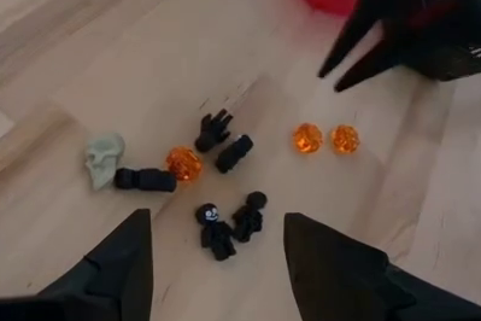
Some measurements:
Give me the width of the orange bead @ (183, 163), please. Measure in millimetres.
22 mm.
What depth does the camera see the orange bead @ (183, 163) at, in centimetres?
23.9 cm.
